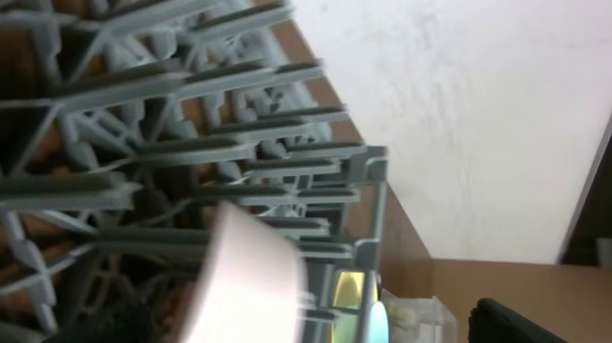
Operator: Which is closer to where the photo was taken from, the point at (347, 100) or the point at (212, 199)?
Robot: The point at (212, 199)
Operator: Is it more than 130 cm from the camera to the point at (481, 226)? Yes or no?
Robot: No
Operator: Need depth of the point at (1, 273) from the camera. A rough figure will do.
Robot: 17 cm
